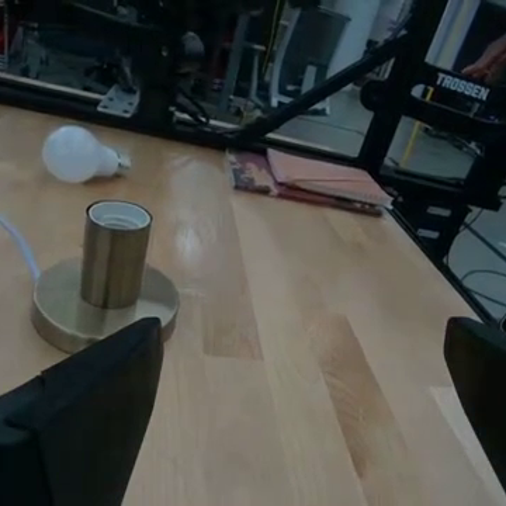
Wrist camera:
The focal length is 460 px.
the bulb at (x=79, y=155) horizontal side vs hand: left
